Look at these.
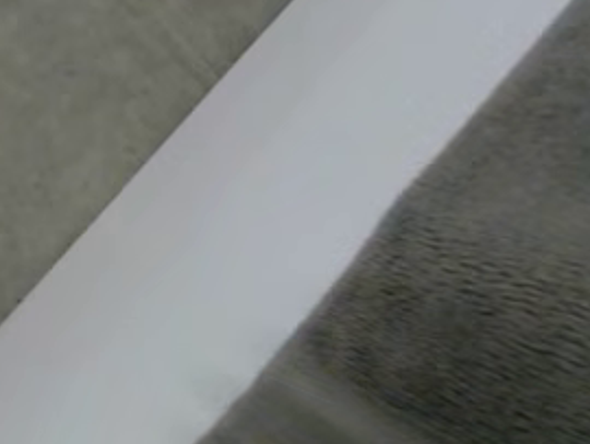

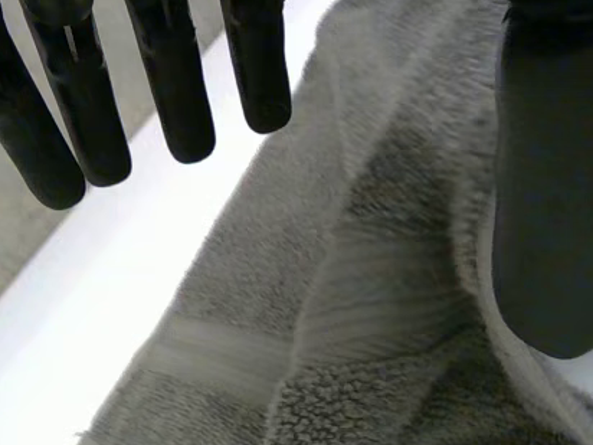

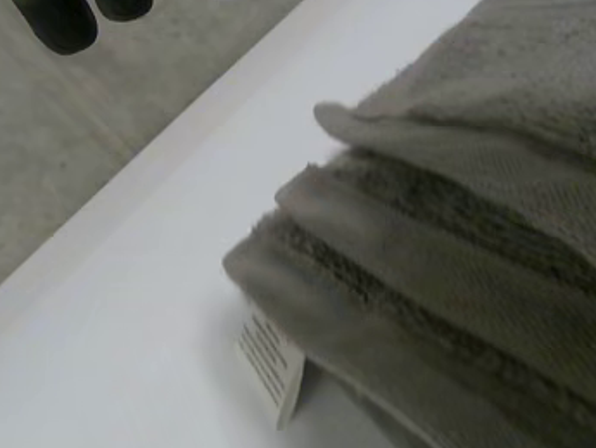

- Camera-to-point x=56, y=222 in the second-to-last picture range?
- 617mm.
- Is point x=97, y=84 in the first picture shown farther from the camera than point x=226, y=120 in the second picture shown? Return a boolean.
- True
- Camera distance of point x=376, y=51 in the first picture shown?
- 520mm.
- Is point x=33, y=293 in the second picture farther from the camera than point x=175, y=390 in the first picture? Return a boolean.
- True
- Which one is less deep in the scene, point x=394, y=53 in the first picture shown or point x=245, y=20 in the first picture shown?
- Point x=394, y=53 in the first picture shown.
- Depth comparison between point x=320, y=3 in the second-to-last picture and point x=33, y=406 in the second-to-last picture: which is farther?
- Point x=320, y=3 in the second-to-last picture.
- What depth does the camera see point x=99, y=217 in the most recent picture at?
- 540mm.
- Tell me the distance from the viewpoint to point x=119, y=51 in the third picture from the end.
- 647mm.
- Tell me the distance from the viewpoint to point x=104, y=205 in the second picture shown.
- 567mm.
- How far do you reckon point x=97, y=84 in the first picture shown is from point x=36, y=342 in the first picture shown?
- 202mm.
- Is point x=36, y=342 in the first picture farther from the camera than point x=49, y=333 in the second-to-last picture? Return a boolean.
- True
